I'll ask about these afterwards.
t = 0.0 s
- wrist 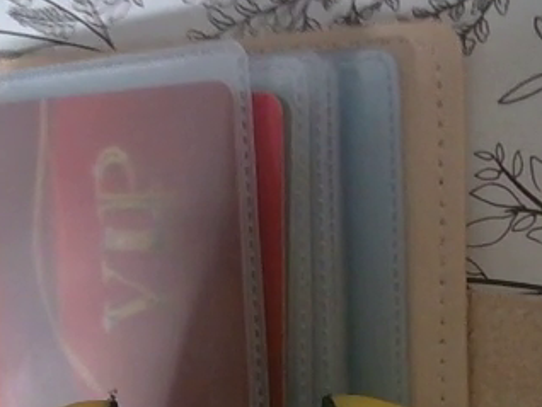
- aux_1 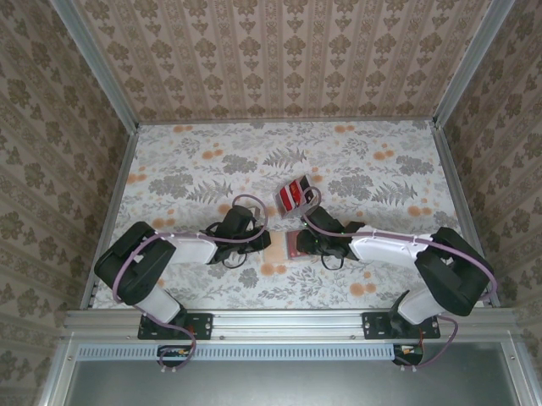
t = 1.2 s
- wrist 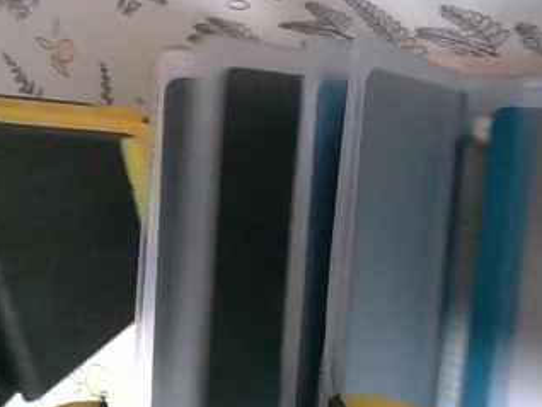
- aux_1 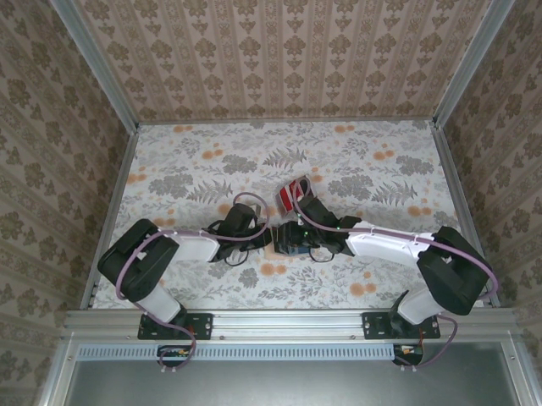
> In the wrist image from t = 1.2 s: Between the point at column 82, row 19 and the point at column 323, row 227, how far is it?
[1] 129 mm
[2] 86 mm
1
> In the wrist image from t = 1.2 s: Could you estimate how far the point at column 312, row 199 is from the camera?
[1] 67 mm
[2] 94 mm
2
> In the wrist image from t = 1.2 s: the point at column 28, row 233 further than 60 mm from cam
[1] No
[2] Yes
2
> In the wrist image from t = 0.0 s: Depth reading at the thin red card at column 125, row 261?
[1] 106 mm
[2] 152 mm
1
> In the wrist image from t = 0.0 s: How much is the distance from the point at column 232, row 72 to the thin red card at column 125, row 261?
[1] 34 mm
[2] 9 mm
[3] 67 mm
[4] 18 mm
1
